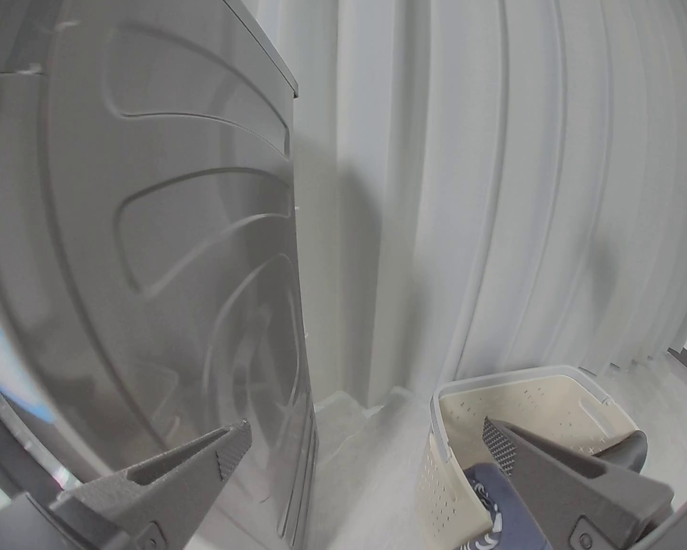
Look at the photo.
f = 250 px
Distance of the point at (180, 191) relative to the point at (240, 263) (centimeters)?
Approximately 8.9 cm.
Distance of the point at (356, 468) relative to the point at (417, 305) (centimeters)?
Approximately 48.8 cm.
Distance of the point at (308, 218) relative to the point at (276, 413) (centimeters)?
Approximately 40.3 cm.
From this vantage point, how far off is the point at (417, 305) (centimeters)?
Approximately 68.3 cm.
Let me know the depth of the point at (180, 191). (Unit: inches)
Approximately 4.9 in.
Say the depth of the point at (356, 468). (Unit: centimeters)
Approximately 53.9 cm.
